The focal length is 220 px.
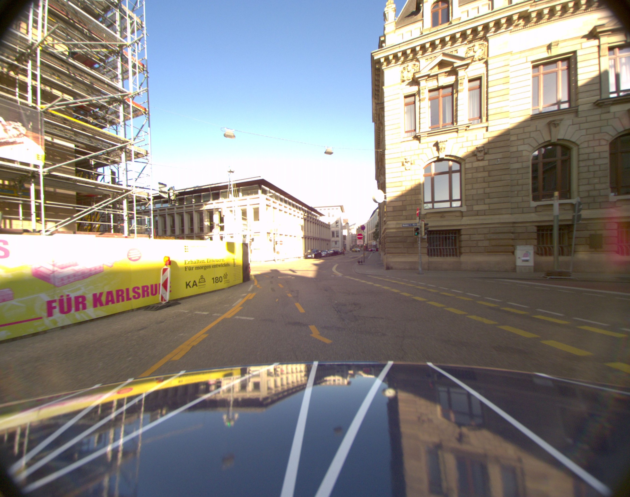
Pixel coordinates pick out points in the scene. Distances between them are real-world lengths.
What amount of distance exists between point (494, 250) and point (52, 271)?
18677 millimetres

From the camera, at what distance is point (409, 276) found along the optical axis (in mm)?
13241

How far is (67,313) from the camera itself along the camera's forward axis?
4880 mm

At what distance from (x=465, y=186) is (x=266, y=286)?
13766mm

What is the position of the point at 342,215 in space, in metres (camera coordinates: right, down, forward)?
(9.18, -12.54, 77.92)

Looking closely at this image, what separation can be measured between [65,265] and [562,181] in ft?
79.2

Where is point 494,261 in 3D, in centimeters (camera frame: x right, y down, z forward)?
(1085, 65, 1350)

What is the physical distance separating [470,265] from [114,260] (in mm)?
17095

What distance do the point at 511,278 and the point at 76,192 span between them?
67.8ft

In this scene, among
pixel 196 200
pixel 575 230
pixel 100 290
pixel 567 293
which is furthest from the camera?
pixel 196 200

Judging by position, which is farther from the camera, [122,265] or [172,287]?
[172,287]

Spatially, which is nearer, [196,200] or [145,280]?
[145,280]

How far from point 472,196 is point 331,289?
1165cm

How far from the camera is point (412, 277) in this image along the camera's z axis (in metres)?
12.4

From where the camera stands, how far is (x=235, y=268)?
10219 millimetres

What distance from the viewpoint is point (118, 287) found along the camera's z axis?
581 cm

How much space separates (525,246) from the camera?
42.1 ft

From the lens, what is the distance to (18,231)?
8.16m

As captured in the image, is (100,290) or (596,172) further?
(596,172)

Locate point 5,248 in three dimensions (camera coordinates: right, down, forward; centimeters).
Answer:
(-586, -5, 417)

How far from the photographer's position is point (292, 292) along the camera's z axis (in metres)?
8.80

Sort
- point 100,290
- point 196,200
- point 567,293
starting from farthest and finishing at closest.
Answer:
point 196,200 → point 567,293 → point 100,290

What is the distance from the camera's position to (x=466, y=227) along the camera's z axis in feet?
46.0
